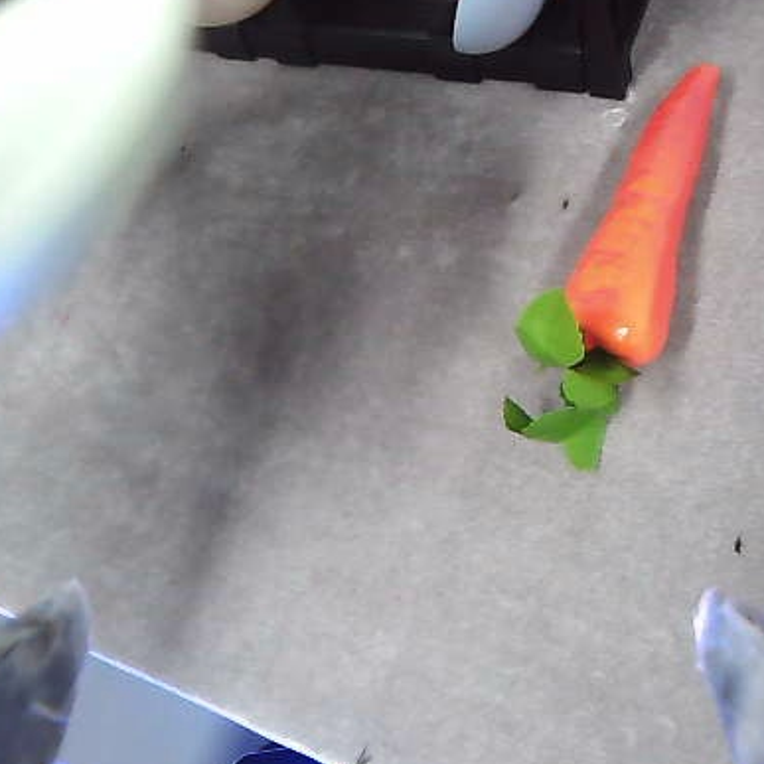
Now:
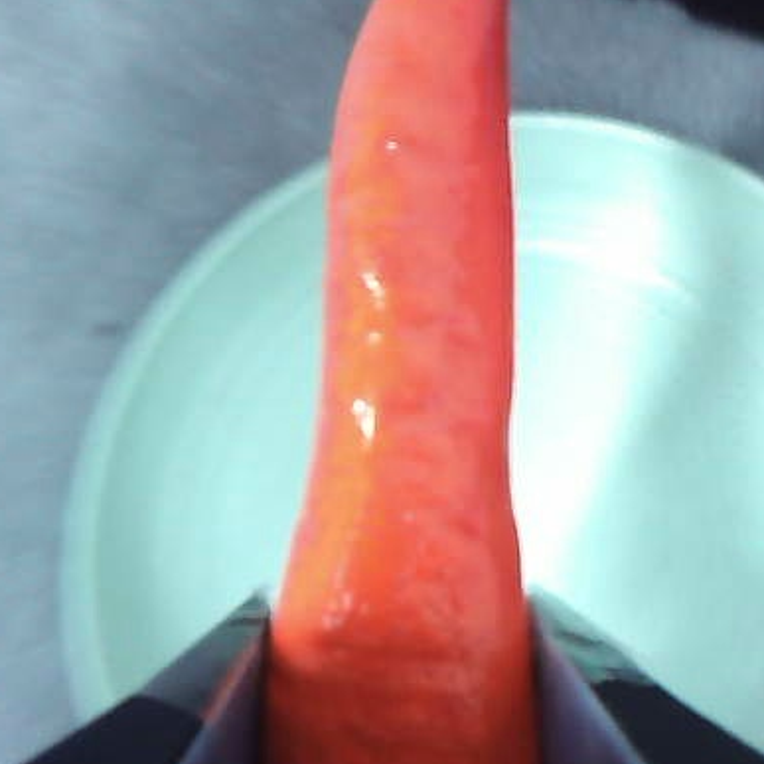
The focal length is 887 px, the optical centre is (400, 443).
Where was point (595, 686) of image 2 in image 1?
on the gripper
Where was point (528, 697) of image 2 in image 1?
on the gripper
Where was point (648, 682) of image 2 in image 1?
on the gripper
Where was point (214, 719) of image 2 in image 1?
on the gripper
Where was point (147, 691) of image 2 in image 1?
on the gripper
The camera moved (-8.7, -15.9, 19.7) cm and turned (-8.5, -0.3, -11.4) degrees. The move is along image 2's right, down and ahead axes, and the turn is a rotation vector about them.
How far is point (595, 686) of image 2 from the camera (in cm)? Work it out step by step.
Same point in image 1: it moves with the camera, so can't triangulate
Depth ≈ 10.1 cm
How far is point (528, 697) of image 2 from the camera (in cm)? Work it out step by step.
Same point in image 1: it moves with the camera, so can't triangulate
Depth ≈ 11.5 cm
